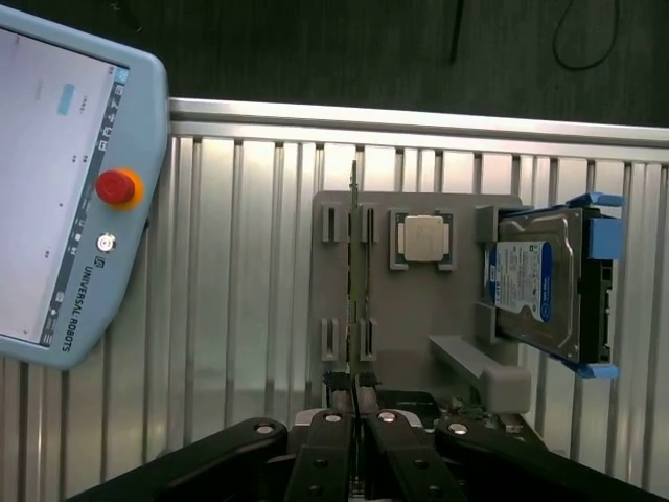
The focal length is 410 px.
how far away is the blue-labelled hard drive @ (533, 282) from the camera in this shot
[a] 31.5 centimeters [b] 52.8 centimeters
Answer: [a] 31.5 centimeters
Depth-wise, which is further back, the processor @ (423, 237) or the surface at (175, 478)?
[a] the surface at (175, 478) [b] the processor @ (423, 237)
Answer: [b] the processor @ (423, 237)
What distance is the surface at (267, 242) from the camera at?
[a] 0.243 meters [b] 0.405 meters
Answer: [b] 0.405 meters
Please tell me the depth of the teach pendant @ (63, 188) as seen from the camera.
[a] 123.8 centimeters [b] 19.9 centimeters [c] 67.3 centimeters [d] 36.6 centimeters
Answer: [d] 36.6 centimeters
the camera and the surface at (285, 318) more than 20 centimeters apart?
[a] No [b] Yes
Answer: [b] Yes
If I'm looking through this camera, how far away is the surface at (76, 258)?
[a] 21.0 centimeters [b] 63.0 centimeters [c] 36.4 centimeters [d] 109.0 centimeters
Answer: [c] 36.4 centimeters
